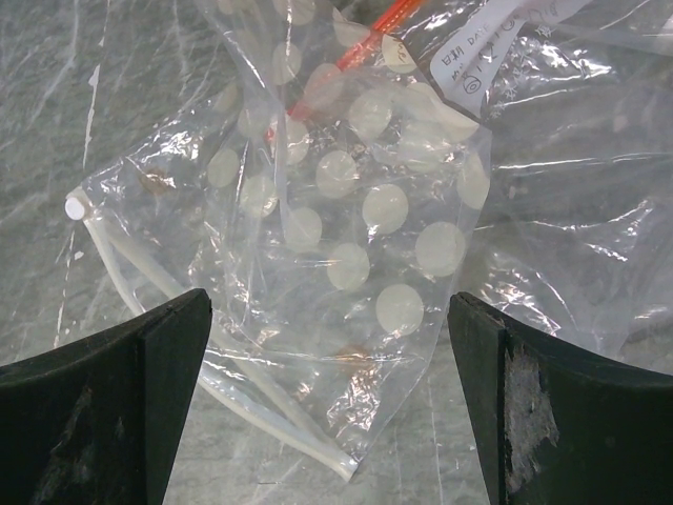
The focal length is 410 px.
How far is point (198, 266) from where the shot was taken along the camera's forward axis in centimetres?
29.8

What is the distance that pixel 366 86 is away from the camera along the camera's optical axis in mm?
249

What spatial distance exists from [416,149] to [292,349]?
14.6 cm

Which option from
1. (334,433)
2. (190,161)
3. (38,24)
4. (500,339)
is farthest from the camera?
(38,24)

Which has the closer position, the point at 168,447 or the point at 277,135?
the point at 168,447

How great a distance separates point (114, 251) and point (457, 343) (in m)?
0.243

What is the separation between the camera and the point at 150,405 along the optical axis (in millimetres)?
102

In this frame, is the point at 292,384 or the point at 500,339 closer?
the point at 500,339

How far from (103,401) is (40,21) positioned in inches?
18.83

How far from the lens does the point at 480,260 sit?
0.820 feet

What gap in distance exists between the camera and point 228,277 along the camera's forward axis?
0.953ft

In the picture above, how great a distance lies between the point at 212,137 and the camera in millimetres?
320

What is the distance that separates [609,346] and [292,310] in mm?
186

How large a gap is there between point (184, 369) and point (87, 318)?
0.241 m

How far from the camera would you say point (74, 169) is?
349 millimetres

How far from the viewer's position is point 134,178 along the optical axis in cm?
32.9

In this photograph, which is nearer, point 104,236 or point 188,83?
point 104,236

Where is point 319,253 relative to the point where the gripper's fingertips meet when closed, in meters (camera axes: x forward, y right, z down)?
(0.128, -0.014, -0.014)

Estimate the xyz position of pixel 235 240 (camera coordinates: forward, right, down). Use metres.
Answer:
(0.296, -0.078, -0.007)

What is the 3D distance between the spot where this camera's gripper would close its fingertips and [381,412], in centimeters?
12.7

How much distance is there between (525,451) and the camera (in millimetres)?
87

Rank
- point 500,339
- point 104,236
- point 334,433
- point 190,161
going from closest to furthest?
1. point 500,339
2. point 334,433
3. point 104,236
4. point 190,161

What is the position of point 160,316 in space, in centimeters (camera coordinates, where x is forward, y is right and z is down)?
(11.5, -5.1, 1.9)

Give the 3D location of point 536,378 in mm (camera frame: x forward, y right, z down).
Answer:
(82, 38, 26)

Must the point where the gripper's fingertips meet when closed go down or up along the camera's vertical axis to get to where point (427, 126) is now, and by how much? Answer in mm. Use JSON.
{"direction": "up", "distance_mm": 79}

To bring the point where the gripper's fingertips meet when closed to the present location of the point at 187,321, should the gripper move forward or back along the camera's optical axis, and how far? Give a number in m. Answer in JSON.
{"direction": "back", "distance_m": 0.022}
